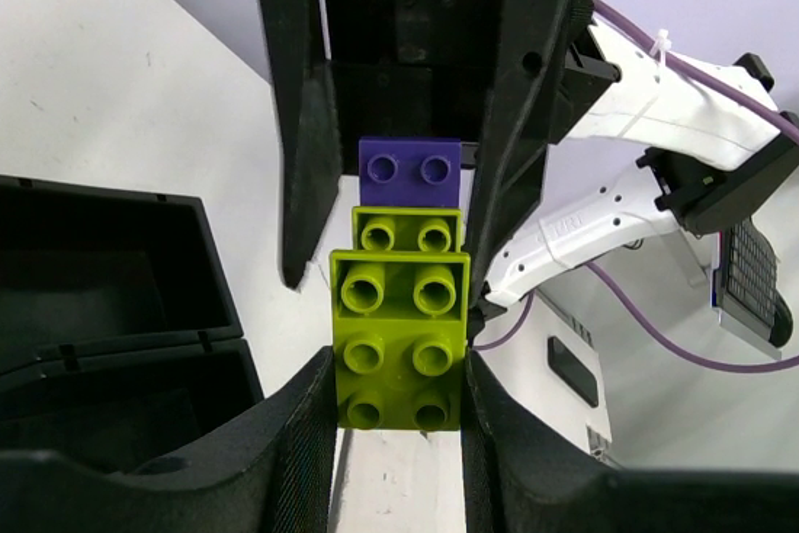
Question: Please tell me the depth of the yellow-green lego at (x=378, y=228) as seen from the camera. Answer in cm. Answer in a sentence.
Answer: The yellow-green lego at (x=378, y=228) sits 15.7 centimeters from the camera.

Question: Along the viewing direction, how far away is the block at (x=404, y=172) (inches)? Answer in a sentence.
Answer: Relative to the camera, the block at (x=404, y=172) sits at a depth of 6.4 inches.

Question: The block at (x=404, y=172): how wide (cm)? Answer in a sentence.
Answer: The true width of the block at (x=404, y=172) is 1.9 centimeters.

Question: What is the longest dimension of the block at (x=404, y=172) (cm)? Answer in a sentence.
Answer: The longest measurement of the block at (x=404, y=172) is around 2.9 centimeters.

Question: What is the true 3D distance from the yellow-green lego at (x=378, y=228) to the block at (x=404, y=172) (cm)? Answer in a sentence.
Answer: The vector from the yellow-green lego at (x=378, y=228) to the block at (x=404, y=172) has a length of 1.9 centimeters.

